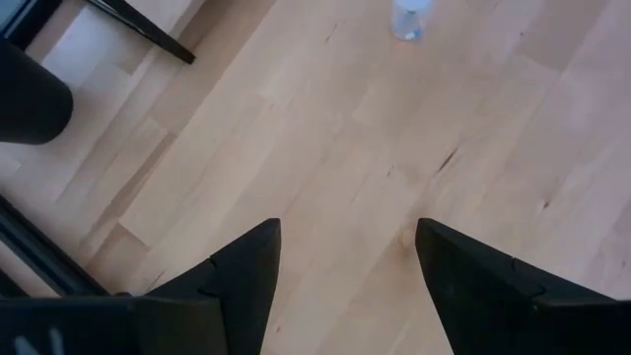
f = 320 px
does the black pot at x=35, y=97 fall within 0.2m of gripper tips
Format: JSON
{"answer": false}
